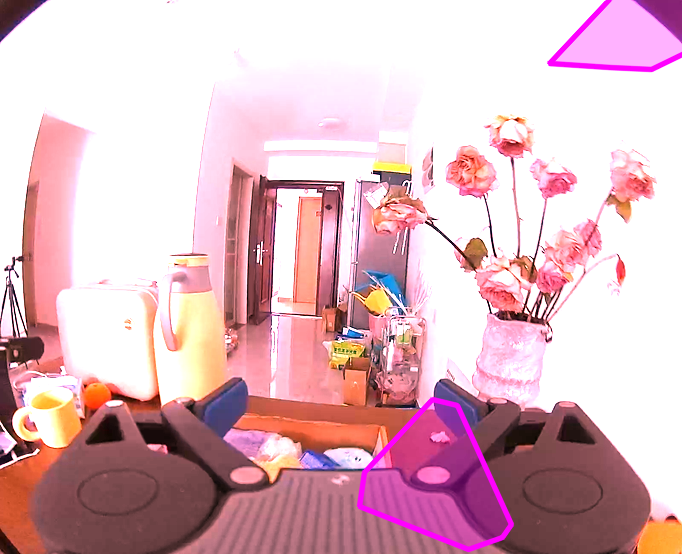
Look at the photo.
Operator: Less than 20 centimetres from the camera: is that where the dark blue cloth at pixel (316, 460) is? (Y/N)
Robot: N
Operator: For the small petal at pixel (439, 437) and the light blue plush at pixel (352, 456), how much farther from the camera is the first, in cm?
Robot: 11.6 centimetres
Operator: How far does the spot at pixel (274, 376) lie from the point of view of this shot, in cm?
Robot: 272.7 centimetres
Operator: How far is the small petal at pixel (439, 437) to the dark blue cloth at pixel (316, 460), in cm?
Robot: 28.0 centimetres
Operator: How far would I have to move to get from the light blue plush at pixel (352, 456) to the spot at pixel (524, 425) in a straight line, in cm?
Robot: 38.9 centimetres
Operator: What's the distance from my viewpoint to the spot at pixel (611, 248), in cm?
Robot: 45.0 centimetres
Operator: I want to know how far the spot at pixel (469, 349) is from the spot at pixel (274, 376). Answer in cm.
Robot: 188.3 centimetres
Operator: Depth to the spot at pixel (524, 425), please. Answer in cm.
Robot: 8.3 centimetres
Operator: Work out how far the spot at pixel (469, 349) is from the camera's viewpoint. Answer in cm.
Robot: 130.6 centimetres
